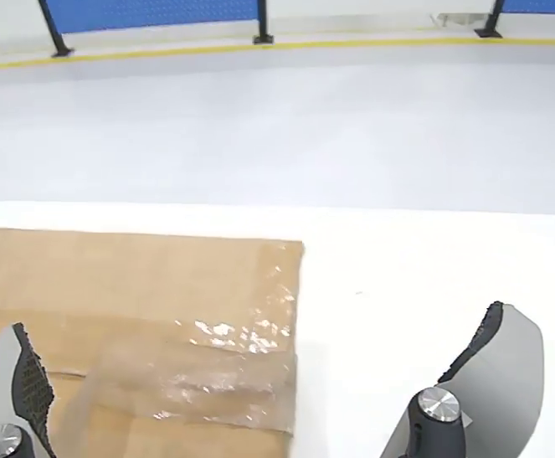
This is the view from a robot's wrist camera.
> Estimate depth: the spot at pixel (393, 203). Roughly is fine.
1.6 m
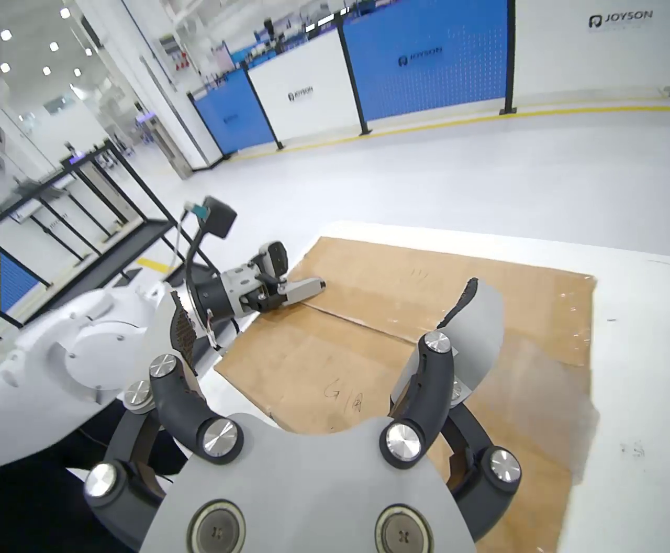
> Estimate depth: the spot at pixel (467, 40). Roughly is fine.
1.9 m
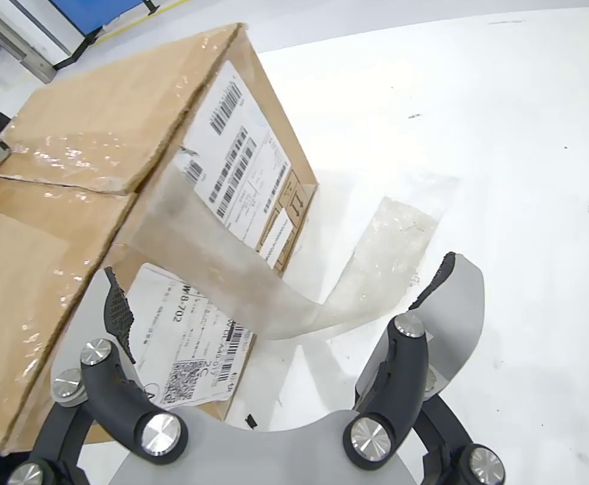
> Estimate depth: the spot at pixel (451, 230). Roughly is fine.
0.2 m
